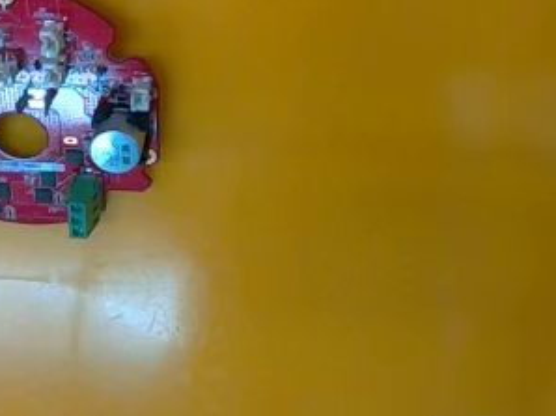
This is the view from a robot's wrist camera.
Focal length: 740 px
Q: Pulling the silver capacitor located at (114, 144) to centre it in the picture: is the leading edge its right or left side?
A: Right
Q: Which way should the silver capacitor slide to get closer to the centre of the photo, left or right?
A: Right
